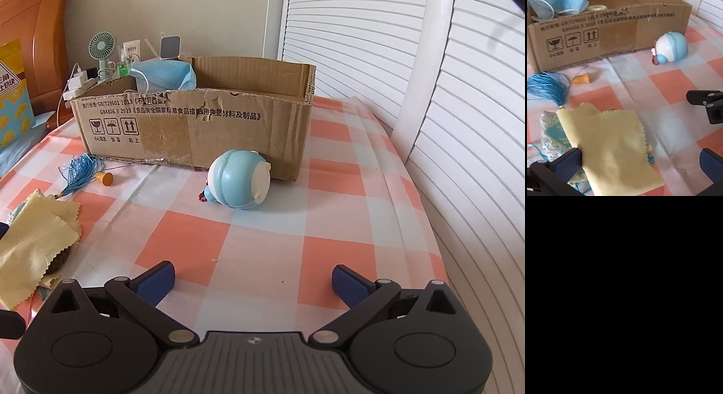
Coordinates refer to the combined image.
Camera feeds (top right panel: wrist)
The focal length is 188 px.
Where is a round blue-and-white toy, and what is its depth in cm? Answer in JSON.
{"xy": [672, 48], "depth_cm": 25.4}
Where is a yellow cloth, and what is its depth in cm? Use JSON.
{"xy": [613, 145], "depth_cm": 15.3}
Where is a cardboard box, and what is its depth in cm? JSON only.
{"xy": [605, 32], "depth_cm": 23.3}
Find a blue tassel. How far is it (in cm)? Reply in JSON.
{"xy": [545, 88], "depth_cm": 21.7}
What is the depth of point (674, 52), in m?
0.258
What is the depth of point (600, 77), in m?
0.243
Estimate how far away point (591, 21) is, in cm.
21.0
